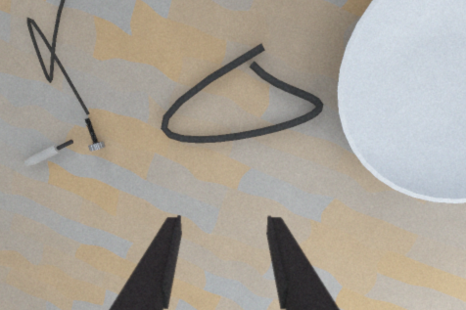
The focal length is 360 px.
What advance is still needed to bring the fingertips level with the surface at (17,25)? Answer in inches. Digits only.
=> 9
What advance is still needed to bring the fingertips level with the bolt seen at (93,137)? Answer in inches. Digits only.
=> 8
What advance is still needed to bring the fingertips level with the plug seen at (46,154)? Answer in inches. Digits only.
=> 8
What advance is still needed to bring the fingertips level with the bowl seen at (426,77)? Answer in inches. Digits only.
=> 7
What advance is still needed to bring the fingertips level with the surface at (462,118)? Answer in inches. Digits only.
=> 6
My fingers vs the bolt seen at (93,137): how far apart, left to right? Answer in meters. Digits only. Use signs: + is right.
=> -0.12
